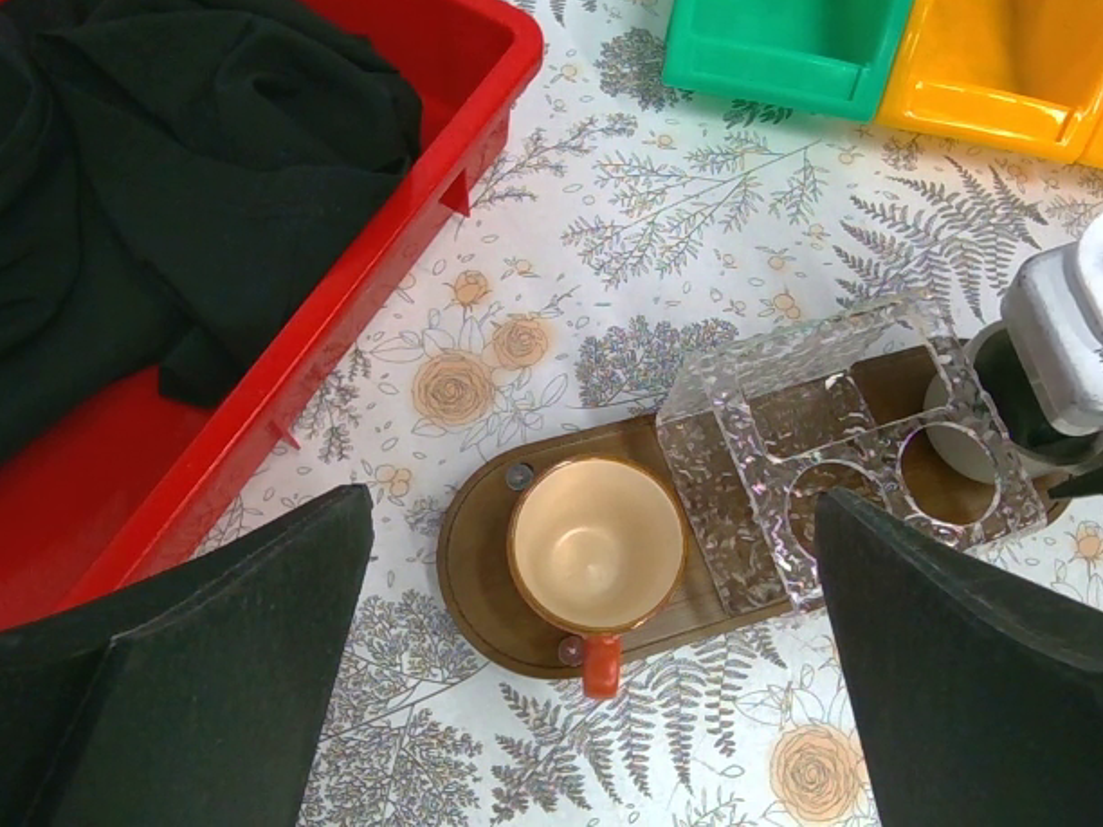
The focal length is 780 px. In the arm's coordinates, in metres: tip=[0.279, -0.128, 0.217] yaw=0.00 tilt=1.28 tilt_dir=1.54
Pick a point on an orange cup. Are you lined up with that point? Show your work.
Orange cup: at (593, 541)
Going straight down, the gripper lands at: (562, 601)
Error right in the picture ≈ 0.011 m
Error up in the picture ≈ 0.023 m
Picture right, in the arm's axes = (cos(yaw), sin(yaw)) = (cos(0.00), sin(0.00)) = (1.000, 0.000)
Picture up, in the arm's axes = (-sin(yaw), cos(yaw)) = (0.000, 1.000)
Move = error right * picture right + error up * picture up = 0.011 * (1.000, 0.000) + 0.023 * (0.000, 1.000) = (0.011, 0.023) m
New position = tip + move = (0.279, -0.128) + (0.011, 0.023) = (0.290, -0.105) m
Length of the move = sqrt(0.011^2 + 0.023^2) = 0.025 m
Lined up (within 0.02 m)? 0.025 >= 0.02, so no
